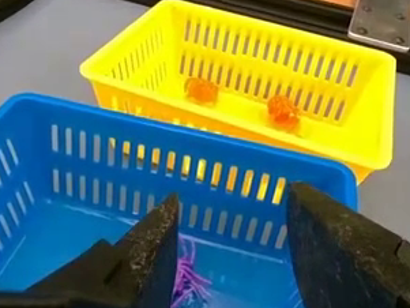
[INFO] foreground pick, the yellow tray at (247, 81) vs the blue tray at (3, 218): the blue tray
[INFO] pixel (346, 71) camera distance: 277 millimetres
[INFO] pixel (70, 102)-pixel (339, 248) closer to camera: pixel (339, 248)
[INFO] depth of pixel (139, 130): 191 millimetres
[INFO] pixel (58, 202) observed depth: 218 millimetres
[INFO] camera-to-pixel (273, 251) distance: 211 millimetres
